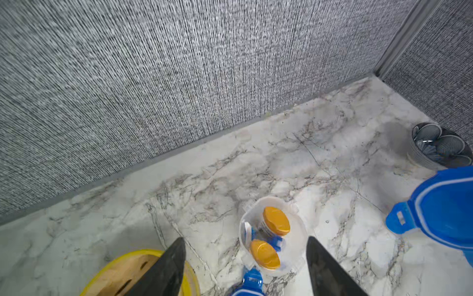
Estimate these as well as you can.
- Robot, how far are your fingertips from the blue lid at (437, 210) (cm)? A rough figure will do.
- 32 cm
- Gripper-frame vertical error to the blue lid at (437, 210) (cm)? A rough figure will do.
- 9 cm down
